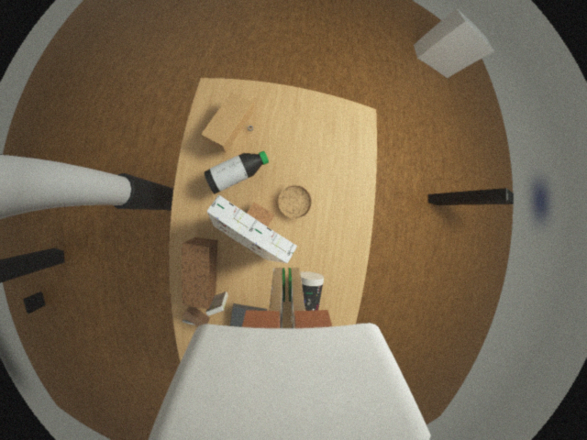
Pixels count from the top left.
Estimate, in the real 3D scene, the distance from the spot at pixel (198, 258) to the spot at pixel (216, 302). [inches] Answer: 4.6
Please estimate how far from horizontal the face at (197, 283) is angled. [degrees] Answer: 0
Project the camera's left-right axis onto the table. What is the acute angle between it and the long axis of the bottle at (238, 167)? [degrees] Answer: 25
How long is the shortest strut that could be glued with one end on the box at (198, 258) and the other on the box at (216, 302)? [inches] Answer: 0.3
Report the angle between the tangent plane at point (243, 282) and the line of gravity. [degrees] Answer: 90
